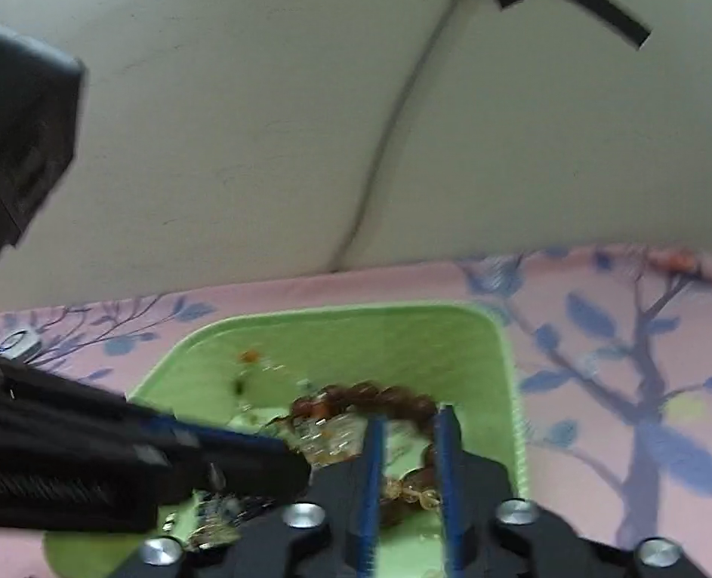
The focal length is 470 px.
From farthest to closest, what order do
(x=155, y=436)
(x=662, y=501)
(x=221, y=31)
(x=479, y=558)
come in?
(x=221, y=31), (x=662, y=501), (x=155, y=436), (x=479, y=558)

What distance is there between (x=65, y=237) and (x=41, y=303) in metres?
0.137

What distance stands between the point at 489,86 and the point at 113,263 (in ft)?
1.311

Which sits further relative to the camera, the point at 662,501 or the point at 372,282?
the point at 372,282

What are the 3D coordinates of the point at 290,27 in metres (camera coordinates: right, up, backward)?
(-0.053, 0.194, -0.304)

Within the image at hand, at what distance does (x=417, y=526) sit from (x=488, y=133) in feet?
0.865

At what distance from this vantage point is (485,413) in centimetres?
18.2

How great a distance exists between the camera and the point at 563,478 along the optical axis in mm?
177

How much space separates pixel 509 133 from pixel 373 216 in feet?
0.405

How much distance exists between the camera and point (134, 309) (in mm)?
453

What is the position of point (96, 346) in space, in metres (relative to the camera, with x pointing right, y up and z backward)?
(-0.254, -0.052, -0.398)

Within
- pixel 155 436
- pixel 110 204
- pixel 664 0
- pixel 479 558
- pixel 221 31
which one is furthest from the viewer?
pixel 110 204

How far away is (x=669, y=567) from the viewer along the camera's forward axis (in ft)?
0.168

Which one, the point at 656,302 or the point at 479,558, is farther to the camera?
the point at 656,302

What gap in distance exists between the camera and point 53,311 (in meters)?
0.501

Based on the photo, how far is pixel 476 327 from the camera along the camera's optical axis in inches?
8.43

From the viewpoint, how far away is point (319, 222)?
377mm

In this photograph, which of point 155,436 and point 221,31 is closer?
point 155,436

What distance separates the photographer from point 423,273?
37.0 cm

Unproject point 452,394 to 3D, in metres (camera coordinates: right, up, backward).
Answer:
(0.047, -0.052, -0.222)

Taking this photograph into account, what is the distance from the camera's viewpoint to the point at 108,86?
1.152 feet

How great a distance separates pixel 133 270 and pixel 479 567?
464 mm

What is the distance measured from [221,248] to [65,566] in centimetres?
31.9
